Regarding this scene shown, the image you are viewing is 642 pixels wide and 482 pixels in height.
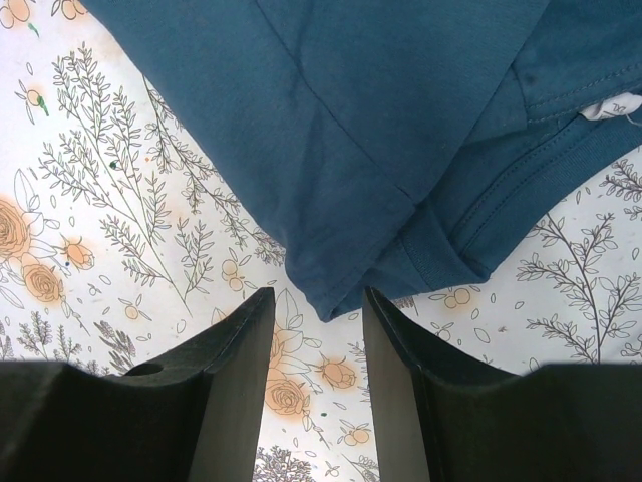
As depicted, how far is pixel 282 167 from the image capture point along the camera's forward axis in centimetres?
17.8

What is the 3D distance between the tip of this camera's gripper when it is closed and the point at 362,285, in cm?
5.5

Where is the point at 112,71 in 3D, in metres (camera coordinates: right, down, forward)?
(-0.107, -0.089, 0.199)

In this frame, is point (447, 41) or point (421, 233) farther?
point (421, 233)

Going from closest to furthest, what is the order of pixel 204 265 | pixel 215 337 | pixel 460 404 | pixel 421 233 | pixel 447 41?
pixel 460 404
pixel 215 337
pixel 447 41
pixel 421 233
pixel 204 265

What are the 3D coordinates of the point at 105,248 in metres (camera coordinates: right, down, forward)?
(-0.129, 0.002, 0.234)

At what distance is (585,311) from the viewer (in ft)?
0.621

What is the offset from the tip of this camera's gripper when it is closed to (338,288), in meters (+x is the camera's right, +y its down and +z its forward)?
(0.010, 0.002, 0.048)

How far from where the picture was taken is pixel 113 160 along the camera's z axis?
0.215 metres

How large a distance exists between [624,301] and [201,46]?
224mm

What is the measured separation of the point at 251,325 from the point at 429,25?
0.134 m

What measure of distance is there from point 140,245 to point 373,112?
152 mm

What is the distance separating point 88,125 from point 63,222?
2.48 inches

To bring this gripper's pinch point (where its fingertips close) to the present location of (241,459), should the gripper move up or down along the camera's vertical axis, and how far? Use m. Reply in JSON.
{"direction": "down", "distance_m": 0.030}

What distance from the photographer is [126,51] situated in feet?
0.580

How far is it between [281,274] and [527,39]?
0.154 m

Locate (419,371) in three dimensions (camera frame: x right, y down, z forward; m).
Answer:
(0.018, 0.023, 0.072)

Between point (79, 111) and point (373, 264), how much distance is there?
0.176 metres

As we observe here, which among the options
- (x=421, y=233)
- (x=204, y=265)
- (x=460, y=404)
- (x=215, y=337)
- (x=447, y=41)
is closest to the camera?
(x=460, y=404)

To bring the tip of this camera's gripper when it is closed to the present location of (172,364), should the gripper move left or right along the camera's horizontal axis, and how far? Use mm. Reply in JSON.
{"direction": "left", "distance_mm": 28}

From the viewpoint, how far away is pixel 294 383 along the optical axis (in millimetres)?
237

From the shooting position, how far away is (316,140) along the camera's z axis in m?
0.173

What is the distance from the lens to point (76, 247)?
238 mm

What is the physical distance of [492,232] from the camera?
0.596 feet

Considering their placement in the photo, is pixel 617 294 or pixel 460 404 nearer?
pixel 460 404

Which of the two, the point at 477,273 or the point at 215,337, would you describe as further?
the point at 477,273

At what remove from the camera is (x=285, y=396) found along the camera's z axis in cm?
24.2
